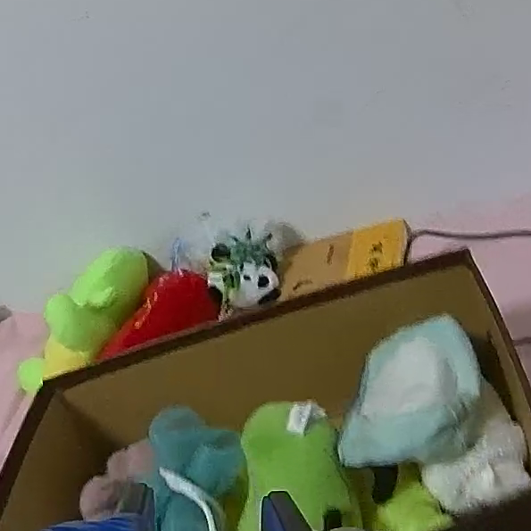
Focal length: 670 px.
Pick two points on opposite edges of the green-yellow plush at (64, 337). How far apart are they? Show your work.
True size ≈ 19.5 cm
Edge pixels: (22, 388), (137, 250)
Size in pixels = sqrt((137 - 22)^2 + (388 - 250)^2) = 180 px
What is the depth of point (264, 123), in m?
0.620
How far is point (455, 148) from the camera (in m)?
0.581
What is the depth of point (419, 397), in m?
0.340
